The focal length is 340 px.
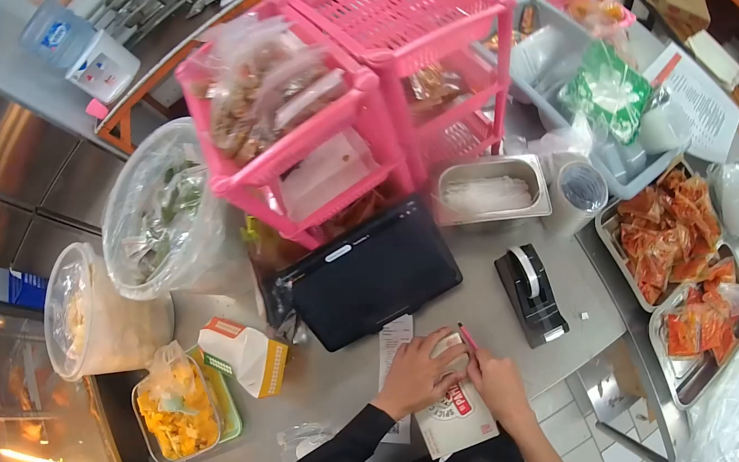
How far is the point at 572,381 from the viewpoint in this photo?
103.4cm

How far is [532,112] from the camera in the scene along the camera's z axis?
64.0cm

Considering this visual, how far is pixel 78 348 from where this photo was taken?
1.565 ft

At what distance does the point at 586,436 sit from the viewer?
3.147ft

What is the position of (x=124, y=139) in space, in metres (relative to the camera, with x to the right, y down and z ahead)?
(-1.149, -0.478, 1.258)

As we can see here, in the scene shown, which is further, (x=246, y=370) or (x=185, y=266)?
(x=246, y=370)

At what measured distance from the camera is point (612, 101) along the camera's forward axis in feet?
1.489

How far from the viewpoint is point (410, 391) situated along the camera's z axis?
1.413 ft

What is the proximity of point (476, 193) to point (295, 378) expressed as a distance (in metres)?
0.461

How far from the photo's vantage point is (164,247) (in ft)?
1.614

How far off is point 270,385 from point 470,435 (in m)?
0.331

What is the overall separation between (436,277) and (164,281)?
1.341 ft

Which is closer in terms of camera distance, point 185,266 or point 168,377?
point 185,266

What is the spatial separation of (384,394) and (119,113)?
1.579m

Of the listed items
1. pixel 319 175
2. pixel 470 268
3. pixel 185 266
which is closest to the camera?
pixel 185 266

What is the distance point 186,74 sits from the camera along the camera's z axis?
397 mm

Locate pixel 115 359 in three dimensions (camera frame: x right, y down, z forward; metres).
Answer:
(-0.527, 0.244, 0.514)

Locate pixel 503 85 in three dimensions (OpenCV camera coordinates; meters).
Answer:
(0.185, -0.210, 0.419)

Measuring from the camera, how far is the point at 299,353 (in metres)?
0.597

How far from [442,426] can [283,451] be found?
0.279 metres

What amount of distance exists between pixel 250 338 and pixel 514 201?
20.30 inches

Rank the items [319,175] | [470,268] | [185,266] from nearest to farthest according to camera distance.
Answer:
1. [185,266]
2. [319,175]
3. [470,268]
